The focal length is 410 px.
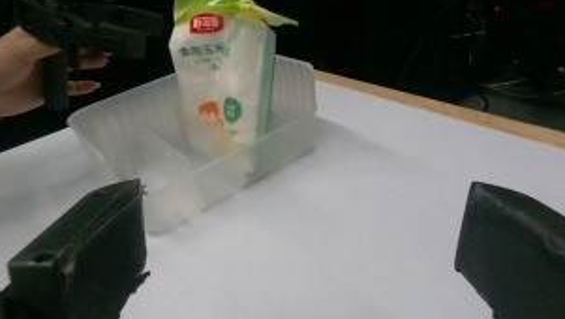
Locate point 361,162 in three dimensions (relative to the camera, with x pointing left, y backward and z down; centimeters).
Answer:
(-8.3, -43.7, 0.4)

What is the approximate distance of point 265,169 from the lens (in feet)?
1.392

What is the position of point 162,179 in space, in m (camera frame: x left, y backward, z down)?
(0.135, -0.450, 0.022)

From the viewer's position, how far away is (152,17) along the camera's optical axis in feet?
1.461

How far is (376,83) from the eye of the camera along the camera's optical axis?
5.977ft

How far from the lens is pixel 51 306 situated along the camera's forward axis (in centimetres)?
6.1

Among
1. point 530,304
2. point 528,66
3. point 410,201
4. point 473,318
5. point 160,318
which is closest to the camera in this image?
point 530,304

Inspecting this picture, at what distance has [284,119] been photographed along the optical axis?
1.600 ft

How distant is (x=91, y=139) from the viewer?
1.408ft

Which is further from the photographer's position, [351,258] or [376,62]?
[376,62]

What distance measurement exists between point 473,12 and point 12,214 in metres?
1.916

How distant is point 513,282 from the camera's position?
0.264 feet

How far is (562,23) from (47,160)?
165.1 cm

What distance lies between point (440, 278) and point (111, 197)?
0.893 feet

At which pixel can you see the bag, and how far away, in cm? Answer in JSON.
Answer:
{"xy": [226, 81], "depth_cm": 40.2}

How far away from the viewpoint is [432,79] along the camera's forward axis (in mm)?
1735

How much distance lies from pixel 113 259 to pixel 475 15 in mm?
2045

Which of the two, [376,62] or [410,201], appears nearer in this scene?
[410,201]
